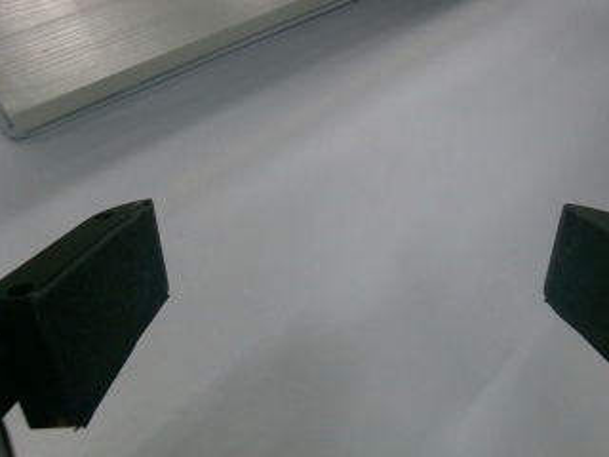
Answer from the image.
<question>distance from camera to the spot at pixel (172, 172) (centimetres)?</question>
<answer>Its depth is about 18.8 cm.</answer>
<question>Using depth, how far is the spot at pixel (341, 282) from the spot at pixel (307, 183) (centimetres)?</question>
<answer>About 5.1 cm.</answer>
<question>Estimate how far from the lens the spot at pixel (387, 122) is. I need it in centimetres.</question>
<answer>The spot at pixel (387, 122) sits about 20.9 cm away.</answer>
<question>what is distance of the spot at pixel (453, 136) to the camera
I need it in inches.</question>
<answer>The depth is 8.0 in.</answer>
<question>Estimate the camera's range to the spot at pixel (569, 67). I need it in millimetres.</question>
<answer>239 mm, roughly.</answer>
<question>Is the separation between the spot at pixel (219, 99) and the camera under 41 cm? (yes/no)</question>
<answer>Yes</answer>
